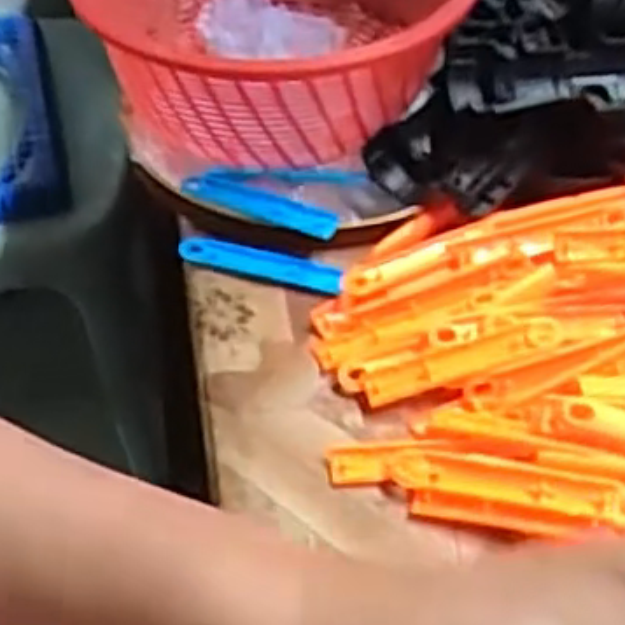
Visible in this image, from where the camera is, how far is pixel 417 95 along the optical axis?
0.495 m

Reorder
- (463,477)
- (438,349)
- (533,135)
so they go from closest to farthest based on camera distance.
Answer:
1. (463,477)
2. (438,349)
3. (533,135)

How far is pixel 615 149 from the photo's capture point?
467mm

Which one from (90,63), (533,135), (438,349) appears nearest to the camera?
(438,349)

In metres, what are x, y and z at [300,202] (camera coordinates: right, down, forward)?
(-0.006, -0.049, 0.465)

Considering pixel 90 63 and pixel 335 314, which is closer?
pixel 335 314

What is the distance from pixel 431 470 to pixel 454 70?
198 mm

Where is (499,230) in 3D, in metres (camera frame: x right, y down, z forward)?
(0.078, -0.034, 0.450)

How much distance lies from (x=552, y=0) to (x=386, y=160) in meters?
0.137

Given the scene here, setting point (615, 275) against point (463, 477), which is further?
point (615, 275)

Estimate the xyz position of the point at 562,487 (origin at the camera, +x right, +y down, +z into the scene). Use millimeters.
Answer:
(85, 60, 368)

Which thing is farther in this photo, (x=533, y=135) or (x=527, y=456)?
(x=533, y=135)

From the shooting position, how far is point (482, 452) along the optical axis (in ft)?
1.252

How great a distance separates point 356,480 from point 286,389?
0.164ft

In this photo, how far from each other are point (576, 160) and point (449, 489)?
17.1 centimetres

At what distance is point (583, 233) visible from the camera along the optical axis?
1.463ft

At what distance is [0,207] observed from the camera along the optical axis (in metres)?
0.916

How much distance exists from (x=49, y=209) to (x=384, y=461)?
621mm

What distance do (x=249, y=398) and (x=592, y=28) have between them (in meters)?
0.228

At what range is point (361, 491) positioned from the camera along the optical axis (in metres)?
0.378

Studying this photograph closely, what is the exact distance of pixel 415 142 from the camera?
1.586 ft

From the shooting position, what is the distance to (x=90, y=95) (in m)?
1.237

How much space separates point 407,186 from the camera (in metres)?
0.477
